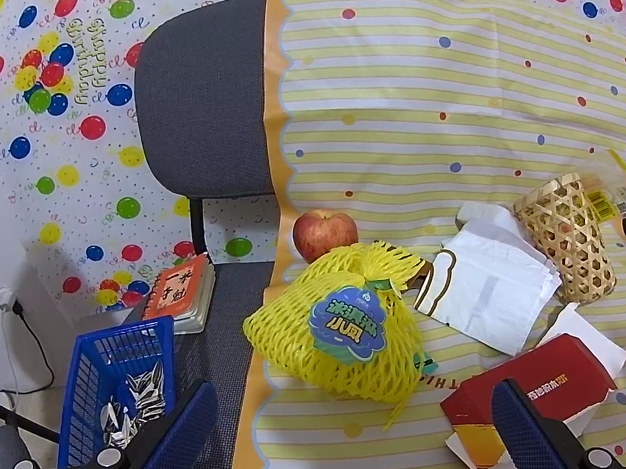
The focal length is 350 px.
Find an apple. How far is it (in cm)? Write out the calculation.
Position in the image: (325, 234)
Edges: (294, 244), (351, 218)
Size in the image = sqrt((351 - 294)^2 + (244 - 218)^2) = 63 px
Real size ≈ 7.5 cm
Distance from the camera = focal length * real size / size in the image = 350 * 7.5 / 63 = 41.7 cm
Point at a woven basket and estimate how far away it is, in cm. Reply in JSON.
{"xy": [569, 234], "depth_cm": 30.9}
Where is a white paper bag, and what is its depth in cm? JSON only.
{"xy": [488, 291], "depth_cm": 31.4}
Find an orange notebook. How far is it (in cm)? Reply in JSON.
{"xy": [178, 291], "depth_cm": 36.7}
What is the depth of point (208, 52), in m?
0.339
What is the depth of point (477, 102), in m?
0.368
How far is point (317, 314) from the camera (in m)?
0.266
